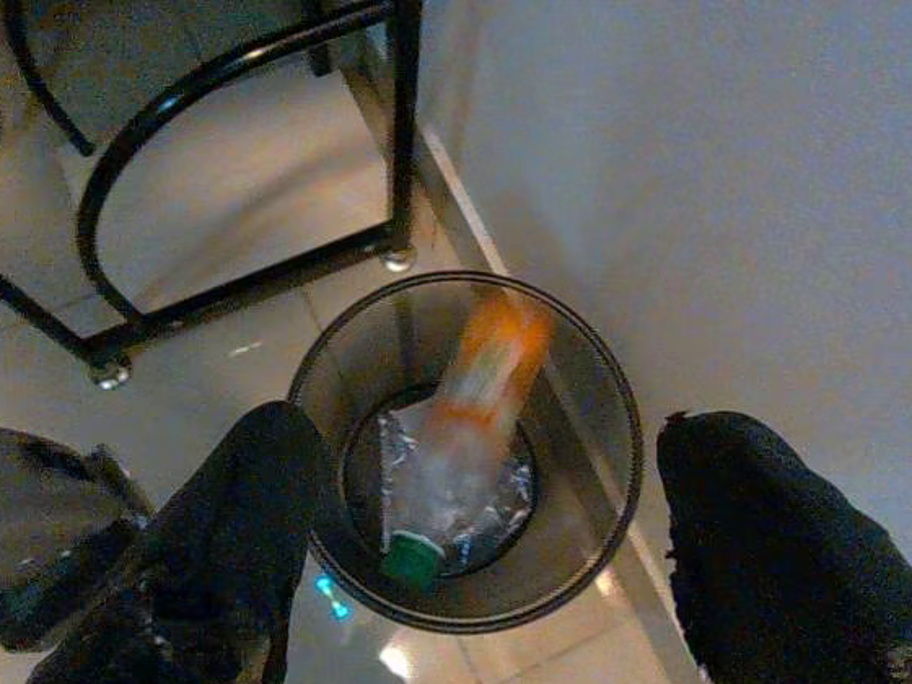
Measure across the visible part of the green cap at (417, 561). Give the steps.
Real size ≈ 4.8 cm
Edges: (388, 551), (438, 569)
Apparent size = √((438 - 388)² + (569 - 551)²) = 53 px
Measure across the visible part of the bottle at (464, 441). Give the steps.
Real size ≈ 8.3 cm
Edges: (421, 427), (505, 455)
Apparent size = √((505 - 421)² + (455 - 427)²) = 89 px
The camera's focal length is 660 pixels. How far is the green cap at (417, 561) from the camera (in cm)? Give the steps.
Distance = focal length · real size / apparent size = 660 · 4.8 / 53 = 59.8 cm
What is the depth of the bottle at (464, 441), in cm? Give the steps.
Distance = focal length · real size / apparent size = 660 · 8.3 / 89 = 61.6 cm
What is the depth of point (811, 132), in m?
0.283
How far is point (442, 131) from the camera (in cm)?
74.0
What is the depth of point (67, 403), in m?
0.687
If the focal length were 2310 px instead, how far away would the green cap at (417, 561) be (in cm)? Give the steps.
Distance = focal length · real size / apparent size = 2310 · 4.8 / 53 = 209.2 cm
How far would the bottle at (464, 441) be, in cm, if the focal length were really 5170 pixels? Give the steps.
Distance = focal length · real size / apparent size = 5170 · 8.3 / 89 = 482.1 cm
